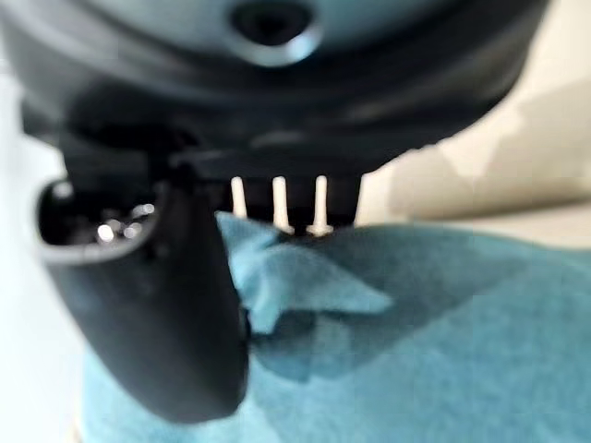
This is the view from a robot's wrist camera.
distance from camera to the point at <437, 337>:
8.6 cm
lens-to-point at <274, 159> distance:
6.3 cm
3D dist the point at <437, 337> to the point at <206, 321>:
6.9 cm
